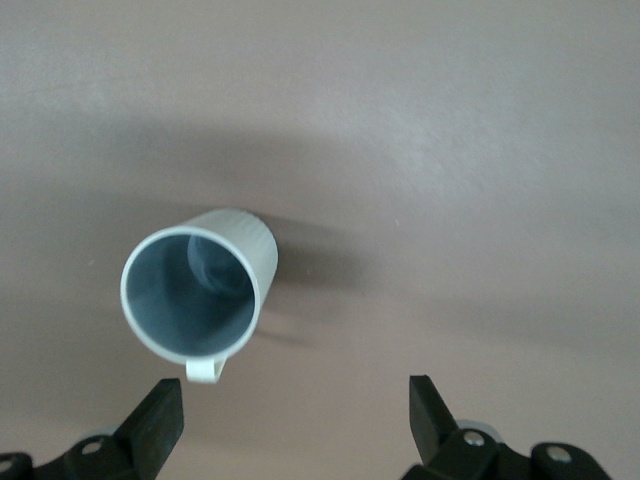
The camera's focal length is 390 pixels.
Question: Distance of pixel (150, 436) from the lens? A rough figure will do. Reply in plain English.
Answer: The distance between the camera and pixel (150, 436) comes out to 12 centimeters.

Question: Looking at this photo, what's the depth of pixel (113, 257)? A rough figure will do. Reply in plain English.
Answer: From the viewpoint of this photo, pixel (113, 257) is 32 centimeters away.

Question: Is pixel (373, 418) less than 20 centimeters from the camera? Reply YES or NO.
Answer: NO

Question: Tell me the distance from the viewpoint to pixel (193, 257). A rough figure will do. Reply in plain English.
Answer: From the lens, pixel (193, 257) is about 30 centimeters away.

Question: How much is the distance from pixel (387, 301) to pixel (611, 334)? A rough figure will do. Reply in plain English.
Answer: The actual distance between pixel (387, 301) and pixel (611, 334) is close to 19 centimeters.

